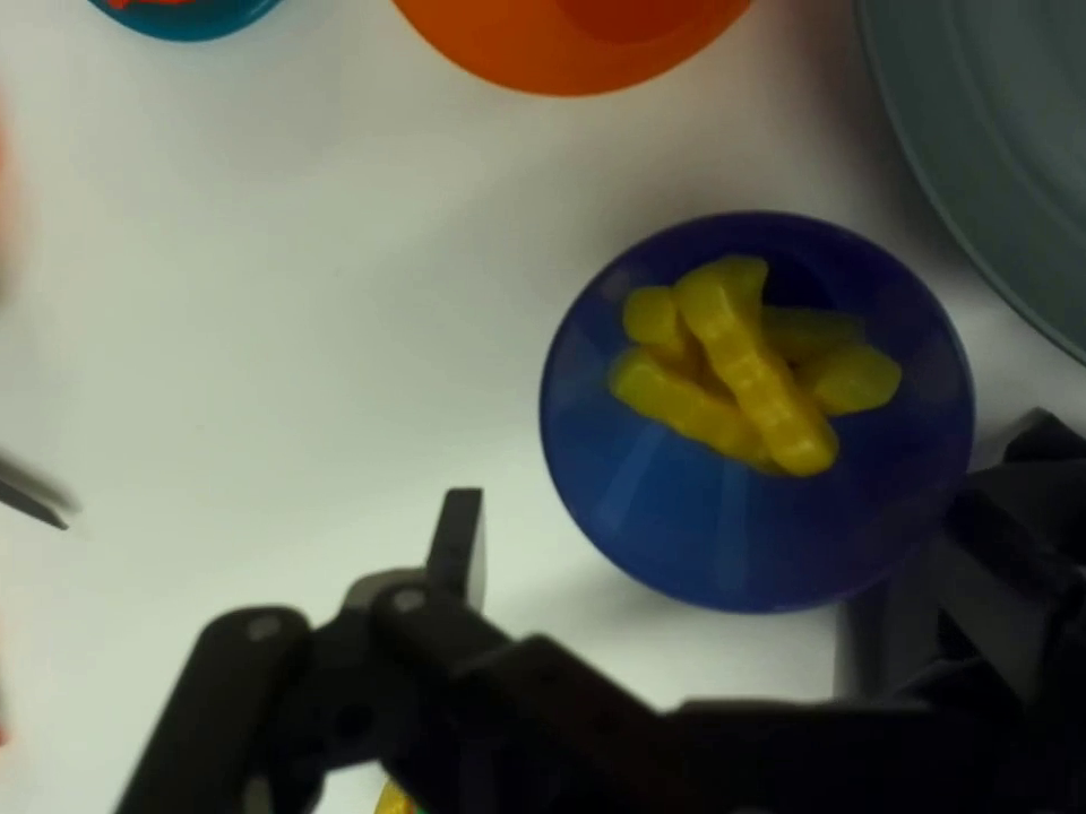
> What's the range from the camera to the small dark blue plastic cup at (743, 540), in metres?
Roughly 0.159 m.
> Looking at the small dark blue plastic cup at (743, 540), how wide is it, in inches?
Just about 3.2 in.
